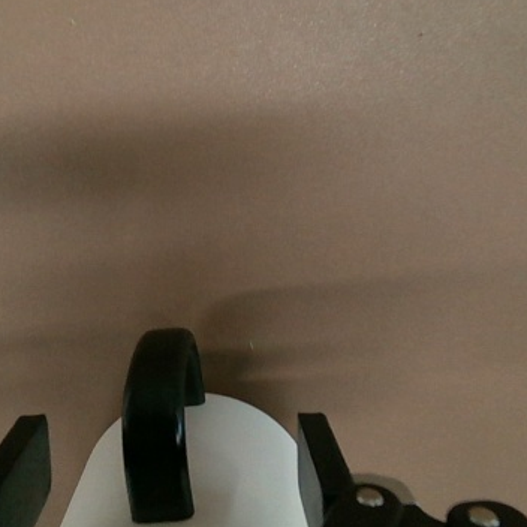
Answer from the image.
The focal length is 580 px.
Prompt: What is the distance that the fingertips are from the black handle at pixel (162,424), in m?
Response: 0.019 metres

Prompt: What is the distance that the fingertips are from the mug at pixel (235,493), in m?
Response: 0.027 metres

